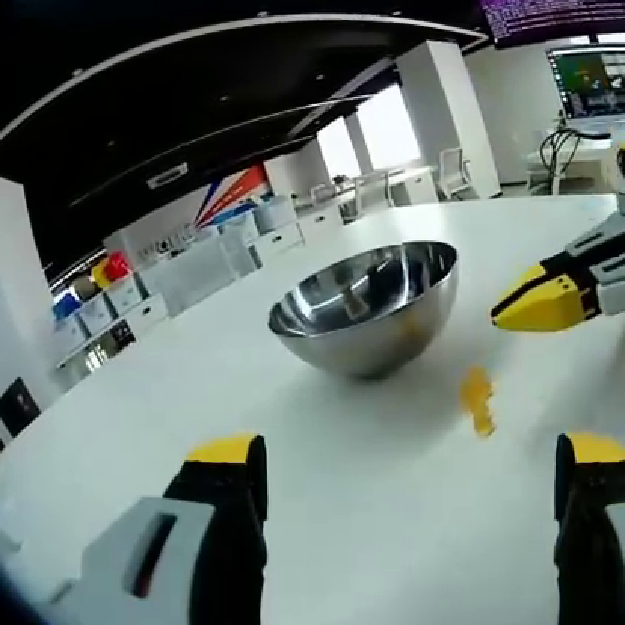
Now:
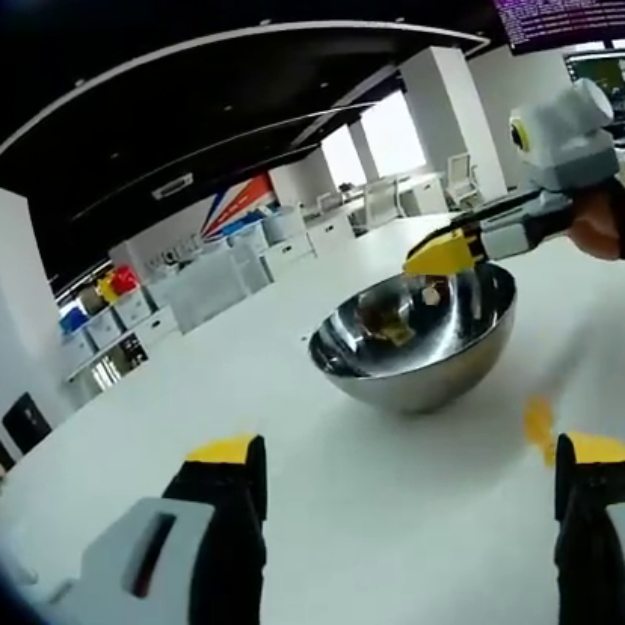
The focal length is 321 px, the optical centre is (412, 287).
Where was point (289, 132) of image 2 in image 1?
[285, 123]
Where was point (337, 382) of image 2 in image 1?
[290, 346]
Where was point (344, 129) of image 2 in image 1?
[340, 121]
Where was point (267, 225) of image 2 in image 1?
[259, 214]
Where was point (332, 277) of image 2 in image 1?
[313, 262]
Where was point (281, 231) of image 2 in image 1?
[272, 221]
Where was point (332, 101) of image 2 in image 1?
[329, 93]
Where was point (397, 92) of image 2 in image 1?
[393, 85]
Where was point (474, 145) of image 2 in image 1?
[467, 140]
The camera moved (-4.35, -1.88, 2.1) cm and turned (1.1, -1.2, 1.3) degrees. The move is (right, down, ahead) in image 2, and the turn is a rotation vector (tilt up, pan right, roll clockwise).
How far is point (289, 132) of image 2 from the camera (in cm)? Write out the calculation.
Match in image 1: (285, 123)
Lens distortion: too large to triangulate
Estimated depth ≈ 547.1 cm
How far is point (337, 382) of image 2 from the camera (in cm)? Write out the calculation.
Match in image 1: (290, 346)
Lens distortion: too large to triangulate
Estimated depth ≈ 23.6 cm
